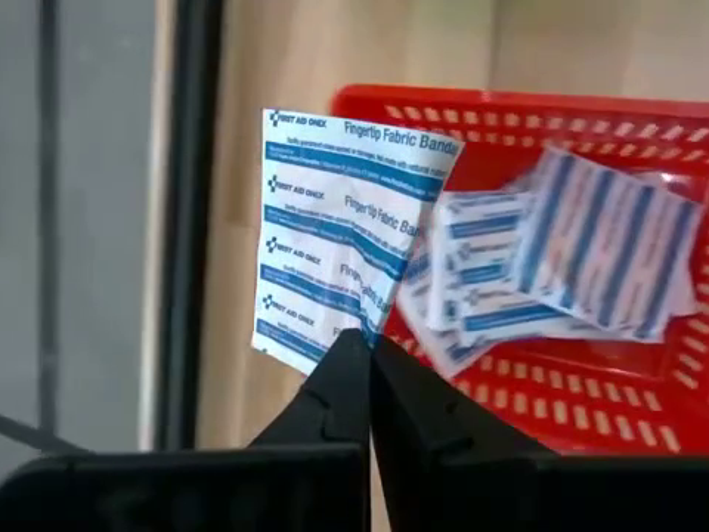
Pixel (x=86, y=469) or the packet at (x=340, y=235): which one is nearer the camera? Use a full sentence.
In the depth comparison of pixel (x=86, y=469) and the packet at (x=340, y=235), the closer one is pixel (x=86, y=469).
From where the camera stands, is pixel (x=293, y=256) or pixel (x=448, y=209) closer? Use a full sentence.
Of pixel (x=293, y=256) and pixel (x=448, y=209), the camera is closer to pixel (x=293, y=256).
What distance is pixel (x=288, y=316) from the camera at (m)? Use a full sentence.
Pixel (x=288, y=316) appears at a camera distance of 0.12 meters.
